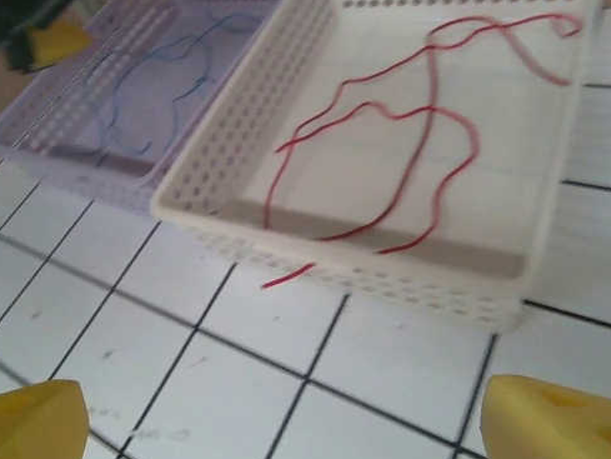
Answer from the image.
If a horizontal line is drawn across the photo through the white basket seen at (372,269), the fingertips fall below it.
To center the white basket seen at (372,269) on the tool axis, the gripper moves 5.4 cm right and 7.6 cm down.
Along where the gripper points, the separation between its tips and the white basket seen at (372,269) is 16.9 cm.
